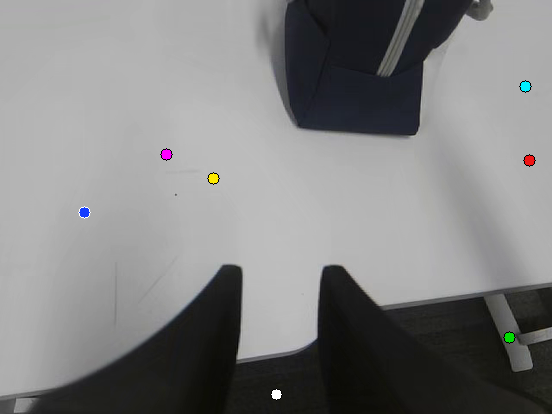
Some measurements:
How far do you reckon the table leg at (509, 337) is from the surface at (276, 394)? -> Approximately 62.8 centimetres.
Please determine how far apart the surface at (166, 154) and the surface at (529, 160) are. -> My estimate is 39.2 centimetres.
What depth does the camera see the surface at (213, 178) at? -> It's about 41.4 centimetres away.
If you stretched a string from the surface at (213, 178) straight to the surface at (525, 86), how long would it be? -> They're about 41.7 centimetres apart.
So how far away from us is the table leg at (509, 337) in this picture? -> 111.7 centimetres.
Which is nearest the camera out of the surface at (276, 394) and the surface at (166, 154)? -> Closer: the surface at (166, 154)
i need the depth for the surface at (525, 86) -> It's roughly 54.3 centimetres from the lens.
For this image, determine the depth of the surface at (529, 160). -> About 47.3 centimetres.
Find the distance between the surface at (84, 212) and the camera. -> The depth is 37.8 centimetres.
